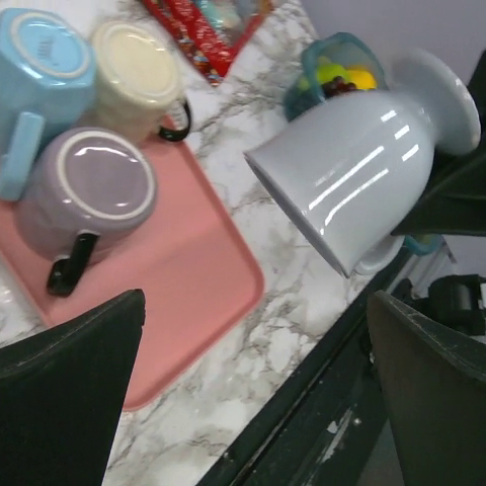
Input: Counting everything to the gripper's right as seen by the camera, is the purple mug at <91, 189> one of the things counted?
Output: no
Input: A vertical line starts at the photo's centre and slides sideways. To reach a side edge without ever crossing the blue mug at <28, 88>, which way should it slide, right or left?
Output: right
